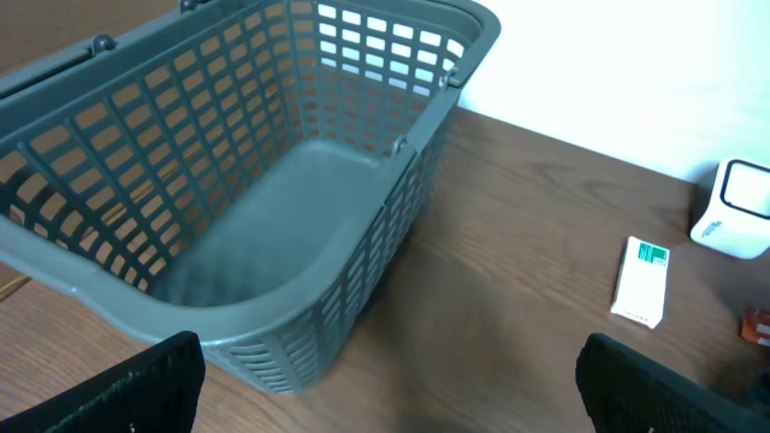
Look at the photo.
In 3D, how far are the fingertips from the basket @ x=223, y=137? 17.7 inches
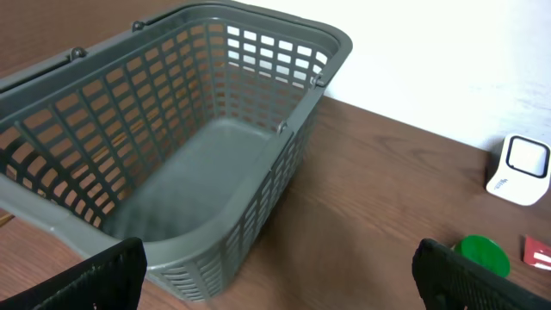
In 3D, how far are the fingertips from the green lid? 17.2 inches
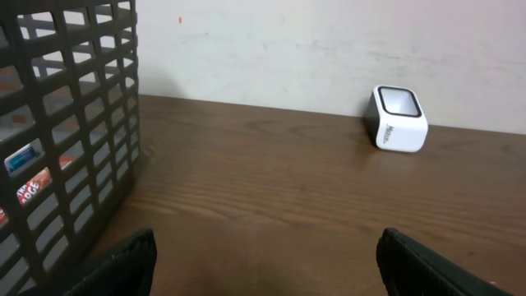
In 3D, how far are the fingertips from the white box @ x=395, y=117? 17.6 inches
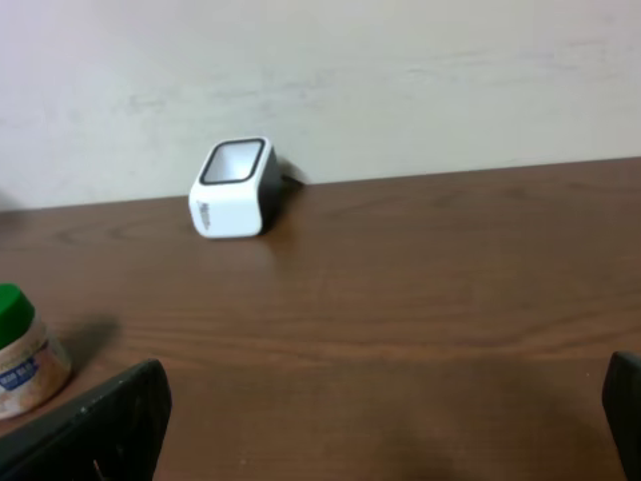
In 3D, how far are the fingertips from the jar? 13.3 inches
